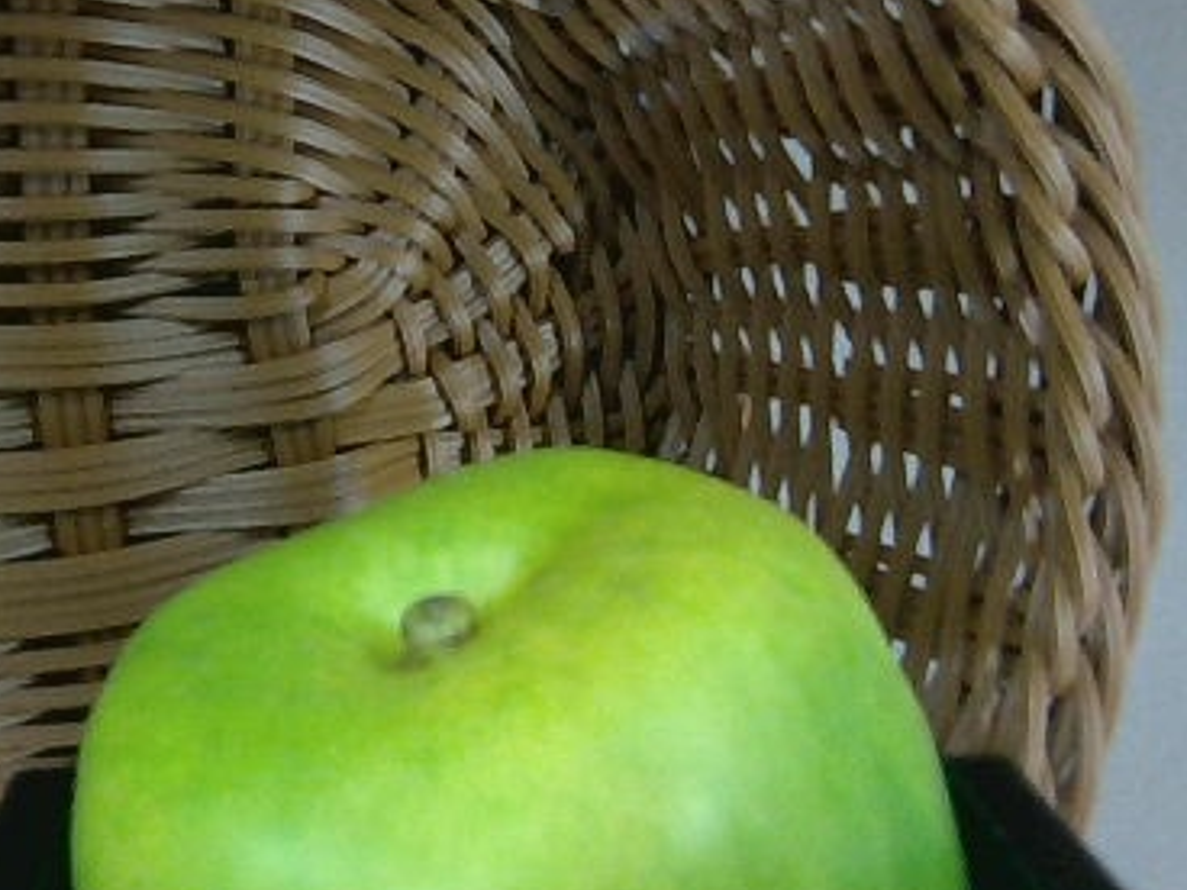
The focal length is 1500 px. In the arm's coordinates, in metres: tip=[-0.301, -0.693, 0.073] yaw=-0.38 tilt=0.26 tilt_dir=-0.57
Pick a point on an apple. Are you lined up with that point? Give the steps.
Apple: at (549, 749)
Where the gripper would land: (361, 585)
Offset right in the picture ≈ -0.008 m, ignoring height (the point only appears right of the landing spot because of the viewpoint)
Offset up in the picture ≈ 0.025 m, ignoring height (the point only appears below the landing spot because of the viewpoint)
Picture right, in the arm's axes = (cos(yaw), sin(yaw)) = (cos(-0.38), sin(-0.38)) = (0.929, -0.371)
Picture up, in the arm's axes = (-sin(yaw), cos(yaw)) = (0.371, 0.929)
Move = offset right × picture right + offset up × picture up = -0.008 × (0.929, -0.371) + 0.025 × (0.371, 0.929) = (0.002, 0.026) m
Target = tip + move = (-0.301, -0.693) + (0.002, 0.026) = (-0.299, -0.667) m
Distance to move = √(0.002² + 0.026²) = 0.026 m
Lined up (within 0.02 m)? 0.026 ≥ 0.02, so no
